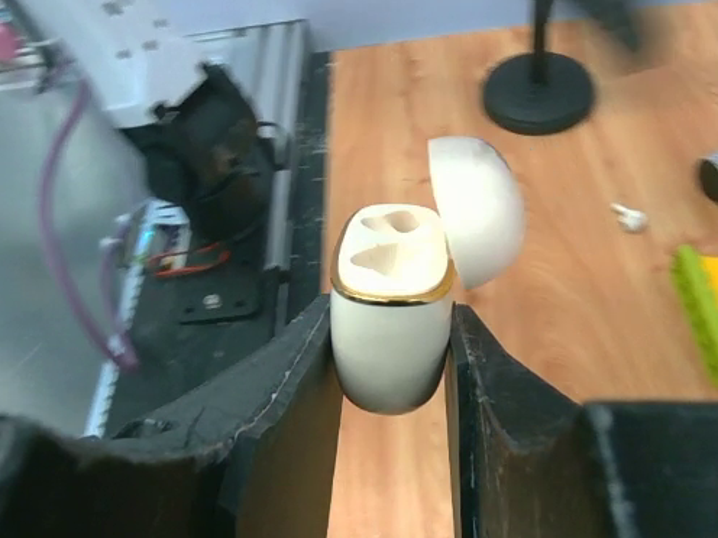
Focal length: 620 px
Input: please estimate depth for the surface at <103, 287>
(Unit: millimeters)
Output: about 535 mm
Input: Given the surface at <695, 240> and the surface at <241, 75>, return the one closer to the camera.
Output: the surface at <695, 240>
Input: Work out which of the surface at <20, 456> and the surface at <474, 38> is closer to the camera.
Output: the surface at <20, 456>
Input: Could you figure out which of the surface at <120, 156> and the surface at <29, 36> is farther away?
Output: the surface at <29, 36>
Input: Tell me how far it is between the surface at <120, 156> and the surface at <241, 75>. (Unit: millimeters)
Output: about 154 mm
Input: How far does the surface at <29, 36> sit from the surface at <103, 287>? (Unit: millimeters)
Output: about 412 mm
